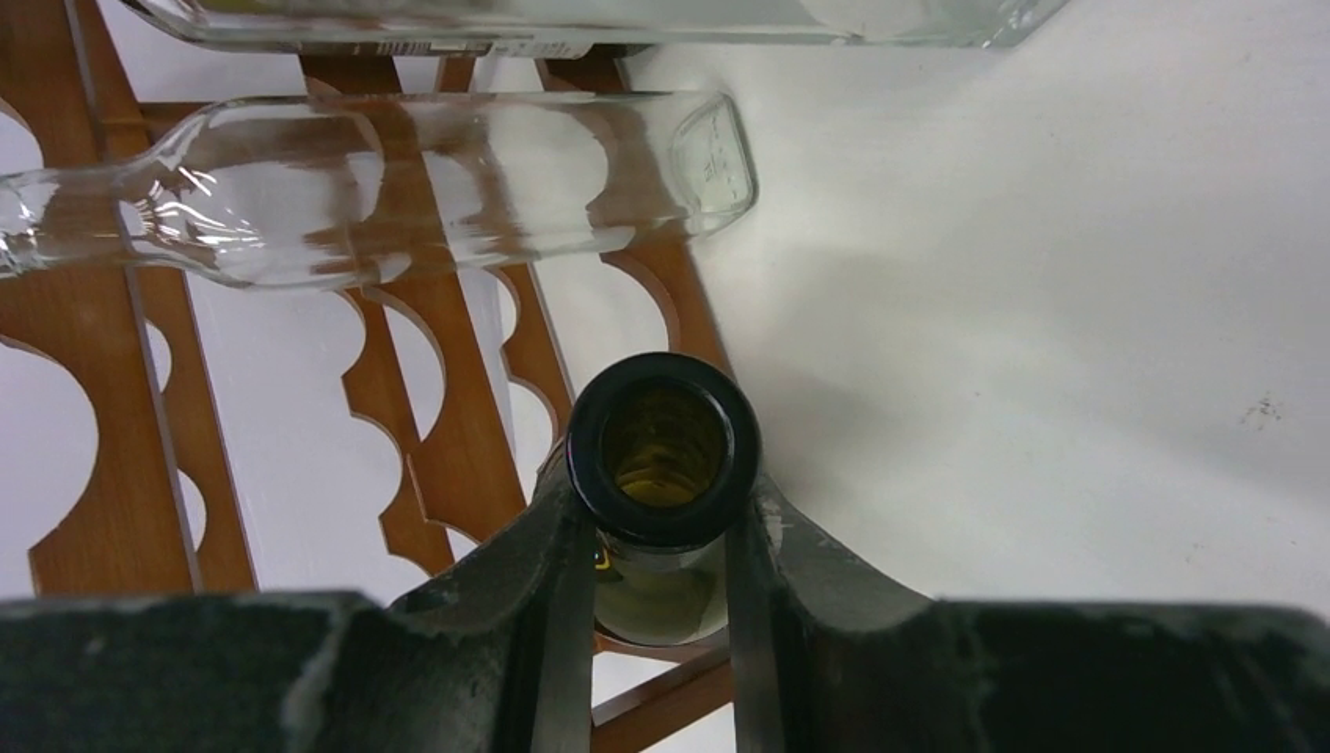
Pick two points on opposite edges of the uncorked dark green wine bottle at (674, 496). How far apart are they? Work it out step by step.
Physical size: about 2.6 cm
Edge pixels: (589, 513), (753, 481)
Size in pixels = sqrt((753 - 589)^2 + (513 - 481)^2) = 167 px
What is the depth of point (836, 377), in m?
0.268
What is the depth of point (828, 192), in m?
0.251
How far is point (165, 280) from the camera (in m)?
0.411
